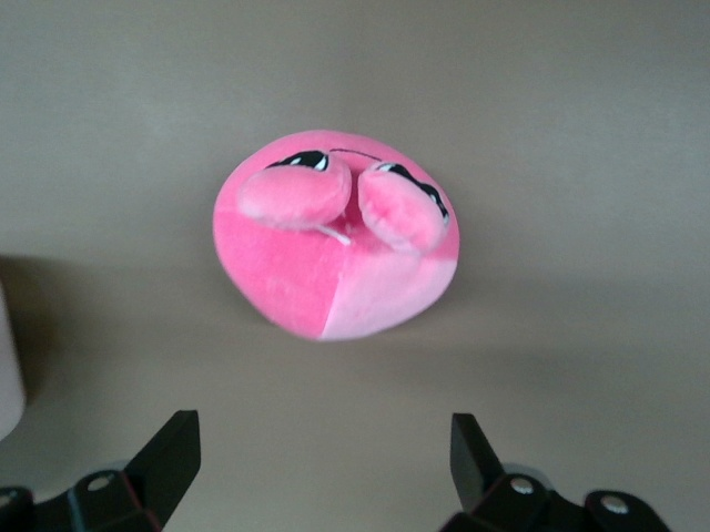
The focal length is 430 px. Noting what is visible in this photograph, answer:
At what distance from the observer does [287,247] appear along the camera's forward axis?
0.275 metres

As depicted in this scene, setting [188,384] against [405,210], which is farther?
[188,384]

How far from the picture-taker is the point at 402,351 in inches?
16.20

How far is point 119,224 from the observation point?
0.396 meters

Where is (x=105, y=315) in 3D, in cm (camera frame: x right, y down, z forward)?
(-24.3, 4.6, 41.2)

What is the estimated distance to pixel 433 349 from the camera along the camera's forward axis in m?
0.411

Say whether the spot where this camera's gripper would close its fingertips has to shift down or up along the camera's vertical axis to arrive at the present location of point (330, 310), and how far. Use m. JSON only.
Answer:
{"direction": "up", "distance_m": 0.031}

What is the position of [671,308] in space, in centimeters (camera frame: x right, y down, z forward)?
(29.5, 3.8, 39.9)

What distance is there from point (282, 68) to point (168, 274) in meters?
0.215

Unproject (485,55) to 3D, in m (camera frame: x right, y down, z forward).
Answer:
(0.109, -0.182, 0.365)

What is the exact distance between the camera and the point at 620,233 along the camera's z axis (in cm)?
38.8

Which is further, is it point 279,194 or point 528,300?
point 528,300

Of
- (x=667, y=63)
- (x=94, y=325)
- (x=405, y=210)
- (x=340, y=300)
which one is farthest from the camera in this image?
(x=94, y=325)

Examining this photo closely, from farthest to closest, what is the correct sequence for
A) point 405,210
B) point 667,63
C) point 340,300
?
point 667,63 → point 340,300 → point 405,210

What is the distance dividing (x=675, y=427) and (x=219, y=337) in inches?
17.92

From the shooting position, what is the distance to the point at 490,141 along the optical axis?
37.7cm

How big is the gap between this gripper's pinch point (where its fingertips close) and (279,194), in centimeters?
11.5

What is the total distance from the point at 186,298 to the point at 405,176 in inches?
10.56

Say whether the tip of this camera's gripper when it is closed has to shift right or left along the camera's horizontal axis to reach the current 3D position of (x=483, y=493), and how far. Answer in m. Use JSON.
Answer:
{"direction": "right", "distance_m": 0.044}

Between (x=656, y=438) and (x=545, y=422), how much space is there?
112 millimetres

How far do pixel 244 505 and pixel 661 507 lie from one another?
1.401 ft

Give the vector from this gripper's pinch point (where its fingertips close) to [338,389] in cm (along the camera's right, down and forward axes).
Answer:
(-0.8, 5.9, 25.6)

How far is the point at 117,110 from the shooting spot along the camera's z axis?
378 mm

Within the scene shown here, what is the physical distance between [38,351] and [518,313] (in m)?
0.469

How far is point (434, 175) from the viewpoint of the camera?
1.257 ft

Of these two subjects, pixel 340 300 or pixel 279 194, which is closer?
pixel 279 194

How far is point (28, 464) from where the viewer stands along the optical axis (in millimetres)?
441
